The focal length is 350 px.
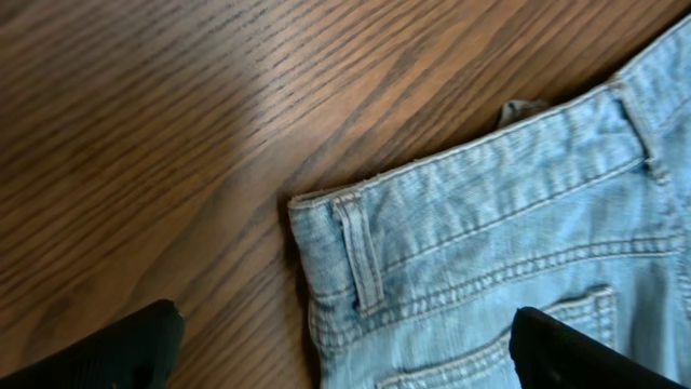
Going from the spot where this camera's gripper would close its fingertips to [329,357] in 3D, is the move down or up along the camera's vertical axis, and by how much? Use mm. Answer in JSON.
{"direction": "down", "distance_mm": 35}

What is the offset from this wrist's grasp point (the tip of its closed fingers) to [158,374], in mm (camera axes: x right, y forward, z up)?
(-45, -11, -10)

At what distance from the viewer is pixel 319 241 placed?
14.0 centimetres

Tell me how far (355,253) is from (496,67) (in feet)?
0.386

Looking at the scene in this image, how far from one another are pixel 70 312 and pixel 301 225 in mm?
102

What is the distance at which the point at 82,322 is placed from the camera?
14.4cm

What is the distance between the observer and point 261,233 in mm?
159

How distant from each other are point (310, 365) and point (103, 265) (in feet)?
0.364

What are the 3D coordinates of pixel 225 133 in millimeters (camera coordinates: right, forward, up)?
(-50, 143, 25)

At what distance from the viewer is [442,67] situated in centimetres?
16.6

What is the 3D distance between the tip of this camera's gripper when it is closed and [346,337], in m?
0.061

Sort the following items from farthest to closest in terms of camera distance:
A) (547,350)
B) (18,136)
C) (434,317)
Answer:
(434,317), (18,136), (547,350)

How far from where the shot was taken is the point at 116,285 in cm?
14.5

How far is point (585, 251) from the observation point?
0.184 m

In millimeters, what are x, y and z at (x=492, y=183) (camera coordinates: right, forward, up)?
(68, 163, 6)

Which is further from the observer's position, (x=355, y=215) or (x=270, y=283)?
(x=270, y=283)

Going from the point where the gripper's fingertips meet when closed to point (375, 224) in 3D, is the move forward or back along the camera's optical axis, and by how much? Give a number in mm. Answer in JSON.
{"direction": "forward", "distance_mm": 53}

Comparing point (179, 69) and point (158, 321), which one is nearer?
point (158, 321)

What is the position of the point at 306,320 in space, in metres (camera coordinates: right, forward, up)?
(-0.021, 0.179, -0.064)

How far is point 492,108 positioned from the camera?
182 mm

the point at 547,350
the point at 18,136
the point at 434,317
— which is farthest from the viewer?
the point at 434,317

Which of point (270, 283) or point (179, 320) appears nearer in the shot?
point (179, 320)

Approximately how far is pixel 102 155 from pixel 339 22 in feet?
0.352

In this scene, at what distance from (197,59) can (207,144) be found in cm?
3.2

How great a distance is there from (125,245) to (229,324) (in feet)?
0.191

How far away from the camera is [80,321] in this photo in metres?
0.144

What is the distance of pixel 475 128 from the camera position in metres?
0.181
